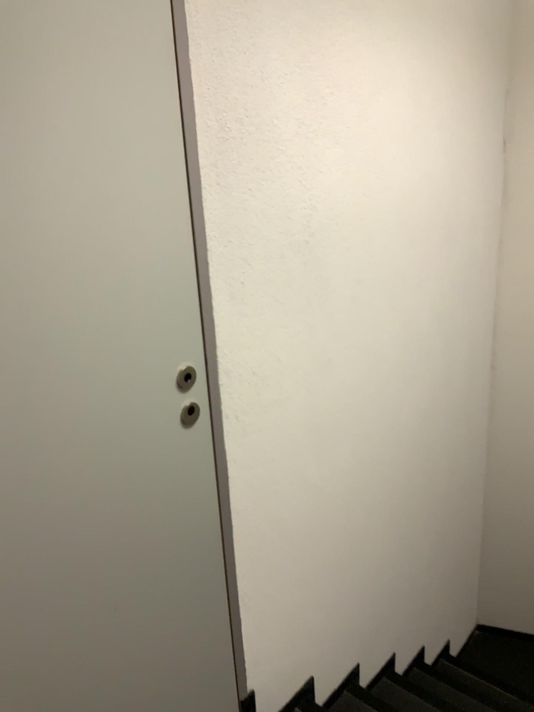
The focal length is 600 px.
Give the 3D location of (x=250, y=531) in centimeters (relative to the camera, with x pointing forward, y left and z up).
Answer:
(154, 4, -47)

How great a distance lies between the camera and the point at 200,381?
4.33 ft

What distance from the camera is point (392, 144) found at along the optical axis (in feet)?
5.75

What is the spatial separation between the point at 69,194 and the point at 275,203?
21.2 inches

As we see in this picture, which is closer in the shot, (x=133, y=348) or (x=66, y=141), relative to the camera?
(x=66, y=141)

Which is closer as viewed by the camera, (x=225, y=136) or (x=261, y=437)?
(x=225, y=136)

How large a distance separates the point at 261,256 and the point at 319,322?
31 centimetres

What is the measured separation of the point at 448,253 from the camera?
216 centimetres

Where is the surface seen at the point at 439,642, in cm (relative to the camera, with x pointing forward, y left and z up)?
(275, -80, -136)

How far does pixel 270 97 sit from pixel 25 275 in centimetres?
70

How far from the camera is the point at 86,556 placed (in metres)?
1.15

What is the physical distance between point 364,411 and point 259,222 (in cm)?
77

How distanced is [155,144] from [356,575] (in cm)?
154

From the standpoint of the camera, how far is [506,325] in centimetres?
258

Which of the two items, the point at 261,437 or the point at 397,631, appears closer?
the point at 261,437

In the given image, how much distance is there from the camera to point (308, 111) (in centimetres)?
144

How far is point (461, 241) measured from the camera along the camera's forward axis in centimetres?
224

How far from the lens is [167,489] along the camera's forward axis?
1.29 metres

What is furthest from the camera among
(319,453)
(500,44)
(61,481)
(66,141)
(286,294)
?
(500,44)

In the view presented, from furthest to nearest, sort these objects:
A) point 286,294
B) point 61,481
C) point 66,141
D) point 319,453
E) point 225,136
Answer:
point 319,453
point 286,294
point 225,136
point 61,481
point 66,141

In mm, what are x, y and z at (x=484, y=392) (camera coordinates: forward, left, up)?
(2705, -988, -199)

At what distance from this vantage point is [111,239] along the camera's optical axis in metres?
1.09

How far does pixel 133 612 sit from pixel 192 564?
17cm
